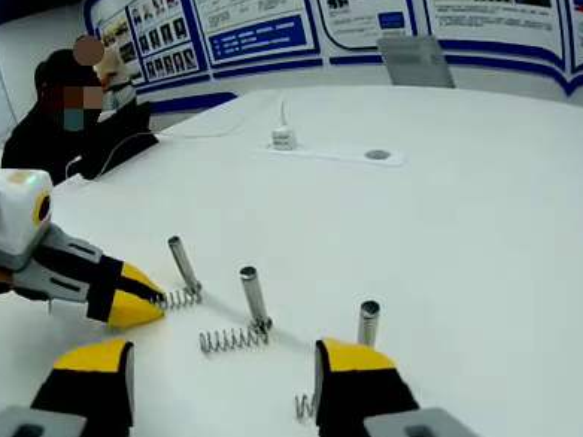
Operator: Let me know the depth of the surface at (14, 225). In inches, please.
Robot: approx. 6.1 inches
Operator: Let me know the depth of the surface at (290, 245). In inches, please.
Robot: approx. 12.7 inches
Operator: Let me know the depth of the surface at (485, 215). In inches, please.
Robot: approx. 12.1 inches
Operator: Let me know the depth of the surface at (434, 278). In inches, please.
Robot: approx. 9.9 inches
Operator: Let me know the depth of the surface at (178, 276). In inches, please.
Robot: approx. 11.8 inches
